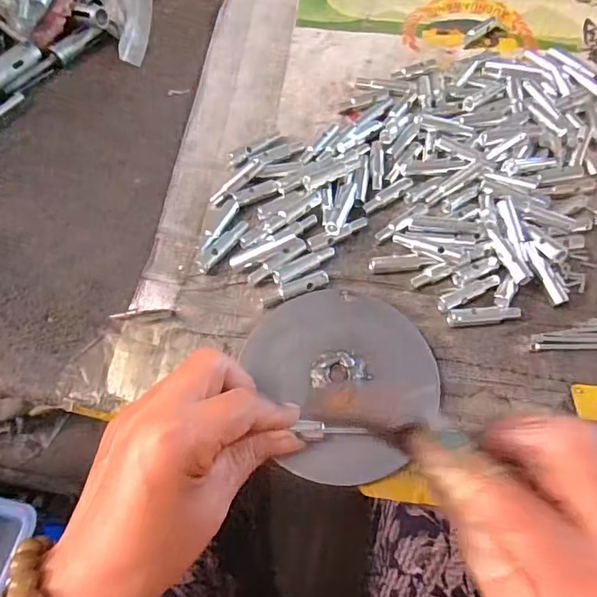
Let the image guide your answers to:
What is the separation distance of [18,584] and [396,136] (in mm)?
393

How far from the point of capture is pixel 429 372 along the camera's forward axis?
316mm

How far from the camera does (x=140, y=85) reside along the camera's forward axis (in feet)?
1.500

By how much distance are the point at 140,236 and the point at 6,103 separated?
0.192m

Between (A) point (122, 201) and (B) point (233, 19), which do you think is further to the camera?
(B) point (233, 19)

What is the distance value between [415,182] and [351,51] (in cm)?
17.6

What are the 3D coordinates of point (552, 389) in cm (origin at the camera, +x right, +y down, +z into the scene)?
(17.0, 6.1, 32.4)

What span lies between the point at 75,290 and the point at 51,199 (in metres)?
0.090

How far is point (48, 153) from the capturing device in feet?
1.351

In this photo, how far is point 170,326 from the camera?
331 millimetres

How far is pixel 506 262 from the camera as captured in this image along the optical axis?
13.90 inches

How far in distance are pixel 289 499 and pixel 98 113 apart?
664mm

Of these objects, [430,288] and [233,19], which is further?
[233,19]

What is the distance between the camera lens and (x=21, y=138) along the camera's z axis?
1.380 feet

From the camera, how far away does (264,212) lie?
1.242 feet

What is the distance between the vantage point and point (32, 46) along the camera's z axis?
44.2cm

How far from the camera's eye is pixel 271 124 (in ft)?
1.427

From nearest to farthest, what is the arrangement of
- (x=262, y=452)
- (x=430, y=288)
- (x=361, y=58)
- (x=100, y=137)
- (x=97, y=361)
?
(x=262, y=452)
(x=97, y=361)
(x=430, y=288)
(x=100, y=137)
(x=361, y=58)

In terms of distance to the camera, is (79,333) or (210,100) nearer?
(79,333)

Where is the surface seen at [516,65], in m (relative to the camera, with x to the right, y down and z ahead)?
(0.206, -0.220, 0.458)

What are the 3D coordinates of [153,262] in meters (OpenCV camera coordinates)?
(-0.108, -0.027, 0.360)

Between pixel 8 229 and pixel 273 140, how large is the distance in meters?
0.223

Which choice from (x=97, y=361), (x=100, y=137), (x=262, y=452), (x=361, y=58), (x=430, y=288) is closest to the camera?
(x=262, y=452)
